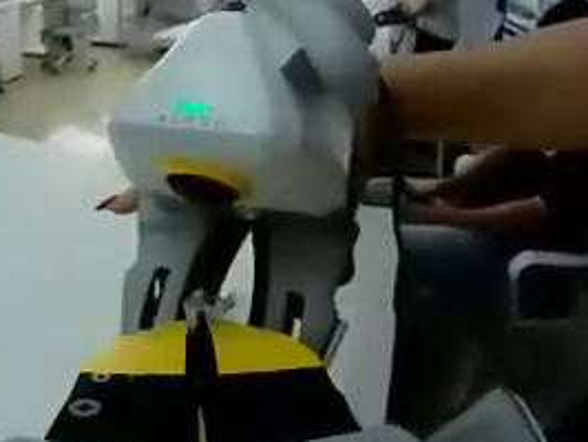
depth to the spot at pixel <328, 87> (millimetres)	127
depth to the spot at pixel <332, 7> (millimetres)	118
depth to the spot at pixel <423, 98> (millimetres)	224
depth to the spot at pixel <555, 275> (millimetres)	1003
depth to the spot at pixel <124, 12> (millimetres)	4369
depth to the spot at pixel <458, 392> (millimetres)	1022
